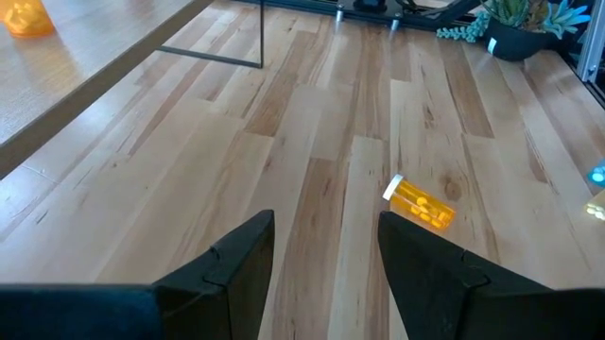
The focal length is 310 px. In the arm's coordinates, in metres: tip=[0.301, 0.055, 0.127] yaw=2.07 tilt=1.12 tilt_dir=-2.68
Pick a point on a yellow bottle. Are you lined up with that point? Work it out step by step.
Yellow bottle: pixel (414, 204)
Where the gripper would land if lowered vertically: below the picture
Error right in the picture ≈ 0.104 m
Error up in the picture ≈ 0.119 m
Picture right, in the arm's axes = (cos(yaw), sin(yaw)) = (cos(2.07), sin(2.07)) = (-0.479, 0.878)
Picture up, in the arm's axes = (-sin(yaw), cos(yaw)) = (-0.878, -0.479)
Move = error right × picture right + error up × picture up = 0.104 × (-0.479, 0.878) + 0.119 × (-0.878, -0.479) = (-0.154, 0.034) m
New position = tip + move = (0.301, 0.055) + (-0.154, 0.034) = (0.147, 0.089) m
Length of the move = √((-0.154)² + 0.034²) = 0.158 m
Lined up (within 0.02 m)? 0.158 ≥ 0.02, so no
